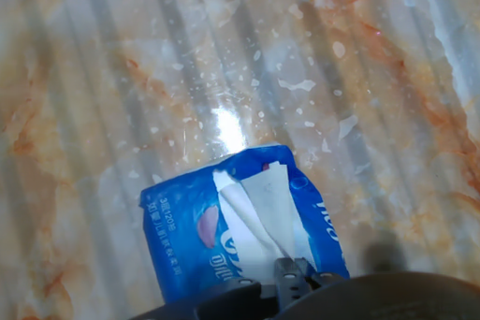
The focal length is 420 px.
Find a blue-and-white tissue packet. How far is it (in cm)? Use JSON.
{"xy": [236, 215], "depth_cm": 21.5}
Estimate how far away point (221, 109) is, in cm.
28.8
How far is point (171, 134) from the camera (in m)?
0.286
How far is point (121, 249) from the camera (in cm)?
28.0
